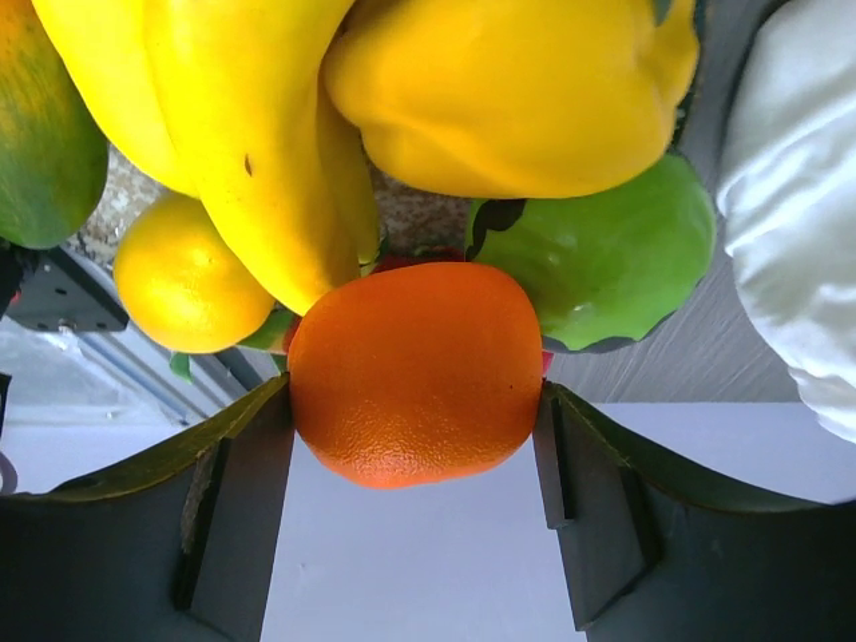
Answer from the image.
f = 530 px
**Question:** If something struck the green fruit located at (609, 254) on its right as seen in the photo, would the green fruit located at (609, 254) move toward the edge or the middle of the frame?
**Answer:** the middle

**Question:** Seen from the camera, does reaching the green fruit located at (609, 254) from its right put the hand between the orange fruit located at (415, 368) and the green fruit located at (609, 254)?
**Answer:** no

**Question:** After a quarter turn clockwise of the image, which of the orange fruit located at (415, 368) or the green fruit located at (609, 254) lies closer to the right edge?
**Answer:** the green fruit

**Question:** If the photo is trimmed a little at a time from the bottom, which of the green fruit located at (609, 254) or the orange fruit located at (415, 368) gets cut off first?
**Answer:** the orange fruit

